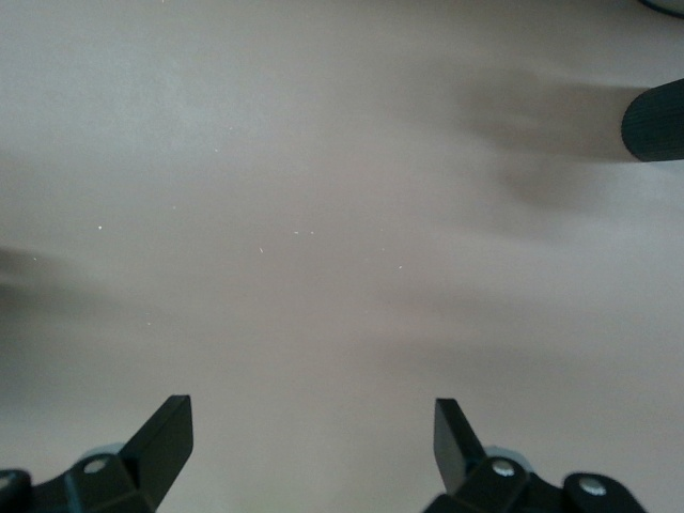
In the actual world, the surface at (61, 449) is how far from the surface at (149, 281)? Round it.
30 cm

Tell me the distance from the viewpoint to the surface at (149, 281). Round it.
57 cm

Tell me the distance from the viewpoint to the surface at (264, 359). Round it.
60 cm

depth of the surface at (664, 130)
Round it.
46 cm

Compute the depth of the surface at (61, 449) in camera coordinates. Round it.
62 cm

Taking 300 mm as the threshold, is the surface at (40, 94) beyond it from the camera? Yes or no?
yes

